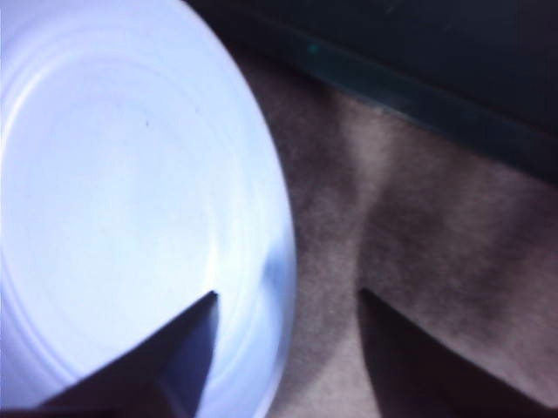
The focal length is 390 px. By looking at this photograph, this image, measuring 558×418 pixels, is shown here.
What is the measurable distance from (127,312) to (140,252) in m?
0.025

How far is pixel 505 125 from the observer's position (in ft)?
0.333

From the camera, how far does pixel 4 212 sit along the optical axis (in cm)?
16.7

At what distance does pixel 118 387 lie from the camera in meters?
0.071

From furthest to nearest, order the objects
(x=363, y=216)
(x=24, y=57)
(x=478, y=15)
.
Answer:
(x=24, y=57) → (x=363, y=216) → (x=478, y=15)

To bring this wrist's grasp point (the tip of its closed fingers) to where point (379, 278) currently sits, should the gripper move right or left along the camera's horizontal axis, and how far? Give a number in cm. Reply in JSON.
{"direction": "right", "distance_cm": 2.8}

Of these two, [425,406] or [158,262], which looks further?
[158,262]

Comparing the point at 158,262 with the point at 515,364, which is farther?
the point at 158,262

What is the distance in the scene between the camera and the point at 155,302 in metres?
0.145

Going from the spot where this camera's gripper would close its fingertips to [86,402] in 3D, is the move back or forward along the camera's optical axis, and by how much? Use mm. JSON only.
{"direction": "back", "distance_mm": 56}

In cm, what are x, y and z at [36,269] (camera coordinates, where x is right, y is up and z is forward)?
(-10.5, -2.6, 16.6)

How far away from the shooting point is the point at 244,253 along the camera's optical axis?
0.129 m

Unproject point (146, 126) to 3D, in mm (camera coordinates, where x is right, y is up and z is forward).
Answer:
(-48, 28, 137)

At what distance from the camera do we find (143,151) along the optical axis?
0.456 feet

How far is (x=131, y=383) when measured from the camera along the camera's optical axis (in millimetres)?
72

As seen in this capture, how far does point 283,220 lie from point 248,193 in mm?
15

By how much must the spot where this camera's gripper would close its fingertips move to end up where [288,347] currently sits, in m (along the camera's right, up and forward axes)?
(0.000, -0.019, 0.014)

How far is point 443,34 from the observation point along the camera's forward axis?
0.107 metres

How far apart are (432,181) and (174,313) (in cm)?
9.8

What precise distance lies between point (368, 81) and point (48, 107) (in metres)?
0.121

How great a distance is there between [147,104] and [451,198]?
102 mm

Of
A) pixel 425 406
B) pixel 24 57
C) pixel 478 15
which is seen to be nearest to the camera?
pixel 425 406

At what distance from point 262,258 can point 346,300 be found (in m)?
0.031

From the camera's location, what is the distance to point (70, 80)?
146 millimetres

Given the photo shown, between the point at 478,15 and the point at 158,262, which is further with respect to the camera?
the point at 158,262

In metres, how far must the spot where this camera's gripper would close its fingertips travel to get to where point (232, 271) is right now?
0.022

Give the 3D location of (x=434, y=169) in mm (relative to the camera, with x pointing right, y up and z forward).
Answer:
(43, 11, 113)
